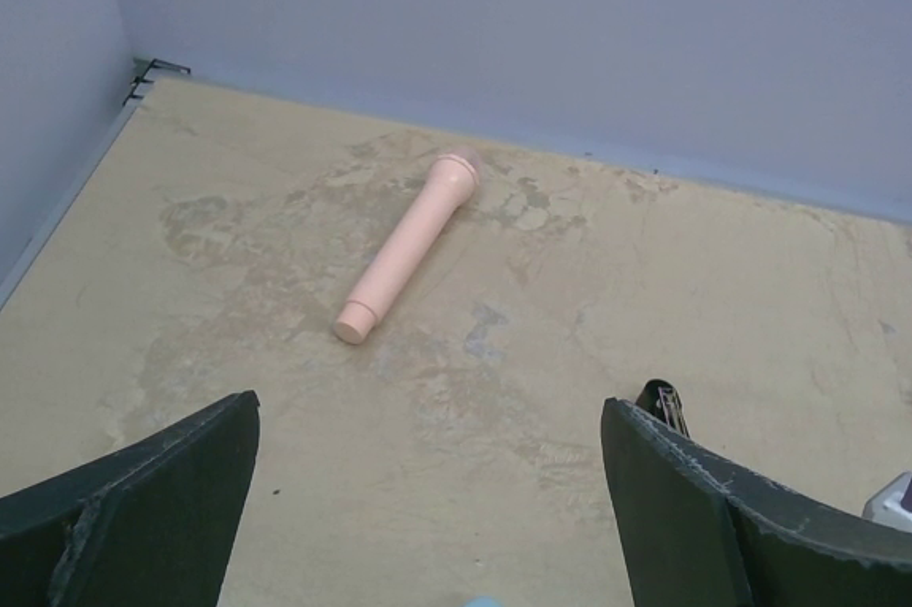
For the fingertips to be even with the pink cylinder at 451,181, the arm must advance 15 inches.
